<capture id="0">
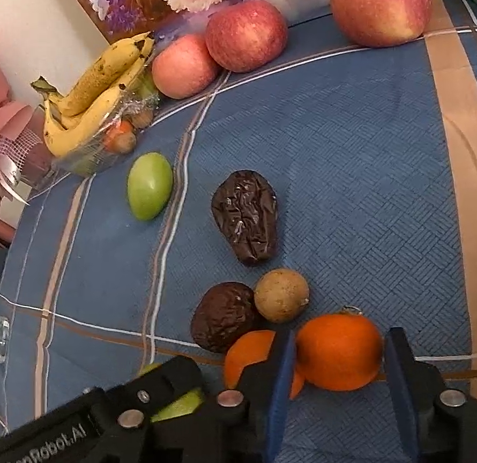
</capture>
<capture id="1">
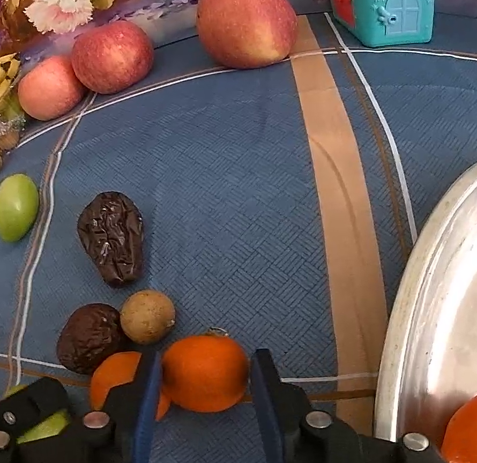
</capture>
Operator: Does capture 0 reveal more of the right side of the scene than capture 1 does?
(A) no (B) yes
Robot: A
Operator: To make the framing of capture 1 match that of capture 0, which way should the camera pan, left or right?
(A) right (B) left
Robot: B
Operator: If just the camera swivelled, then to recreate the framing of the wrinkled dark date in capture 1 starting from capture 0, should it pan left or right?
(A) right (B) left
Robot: A
